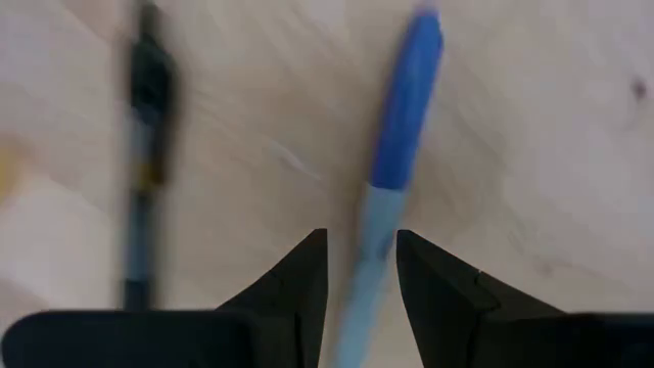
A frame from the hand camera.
depth order the blue pen at (393, 133) vs point (461, 343) - farther = the blue pen at (393, 133)
depth at point (332, 199) = 4.4 inches
camera range to point (522, 67) = 3.9 inches
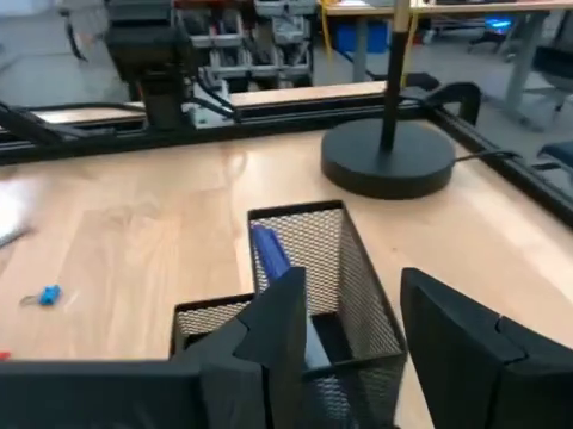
depth order the blue pen at (269, 255) vs point (548, 238) - farther = point (548, 238)
depth at point (24, 60) = 153.9 inches
camera range to point (361, 23) = 87.5 inches
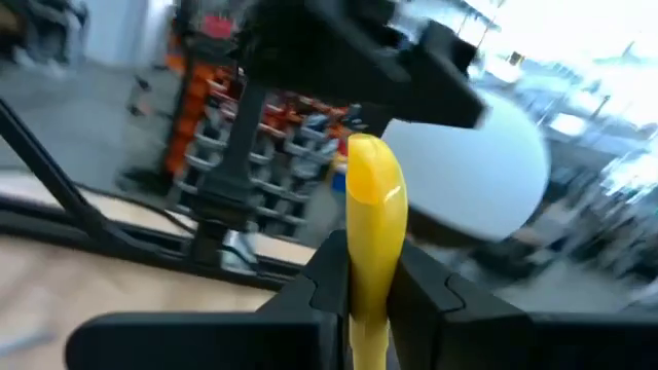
depth order point (479, 147) vs the yellow pen at (370, 195) - farther = point (479, 147)
depth at point (132, 175) = 94.5 inches
camera range to point (187, 96) = 84.7 inches
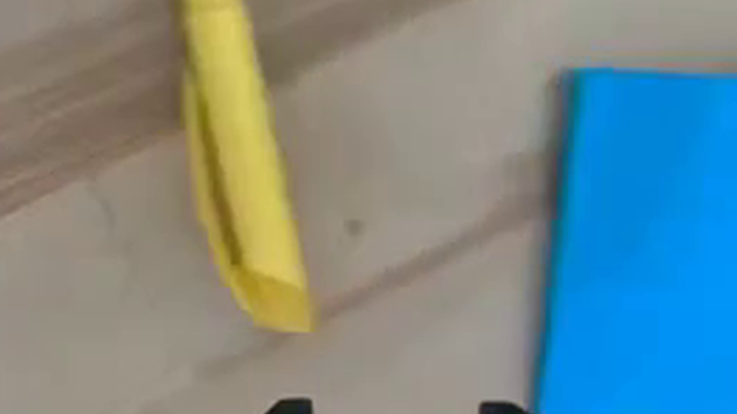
depth at the yellow pen at (215, 80) = 6.4 inches
camera range to point (82, 156) = 6.6 inches
